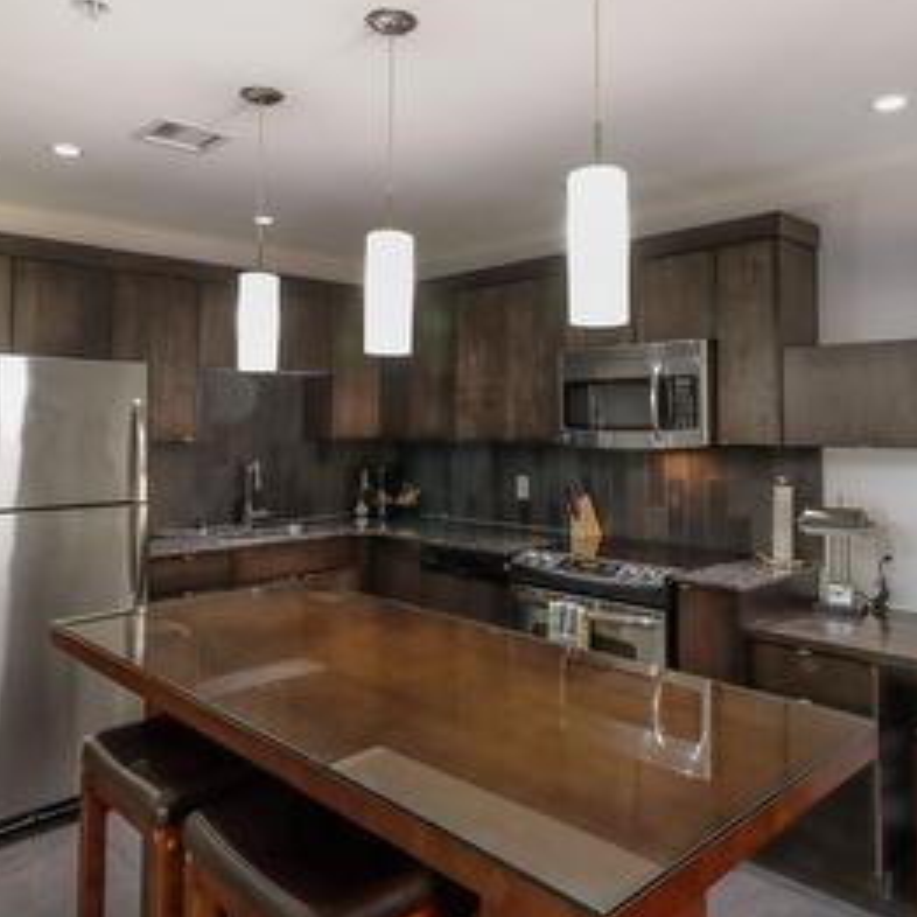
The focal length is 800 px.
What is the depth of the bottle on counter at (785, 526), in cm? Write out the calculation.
Endpoints: (784, 476), (784, 566)
Real size: about 36.5 cm
Size in the image = 566 - 476 = 90 px
Depth = focal length * real size / size in the image = 800 * 36.5 / 90 = 324.4 cm
